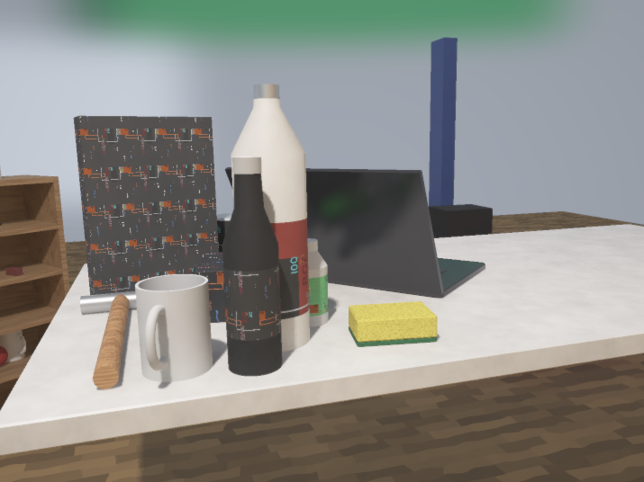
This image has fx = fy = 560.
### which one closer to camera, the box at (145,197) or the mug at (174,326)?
mug

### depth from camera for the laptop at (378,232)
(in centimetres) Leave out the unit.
85.4

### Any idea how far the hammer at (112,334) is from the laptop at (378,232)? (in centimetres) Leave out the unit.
40.4

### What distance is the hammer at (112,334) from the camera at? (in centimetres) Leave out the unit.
66.4

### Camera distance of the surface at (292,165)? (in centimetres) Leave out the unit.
63.6

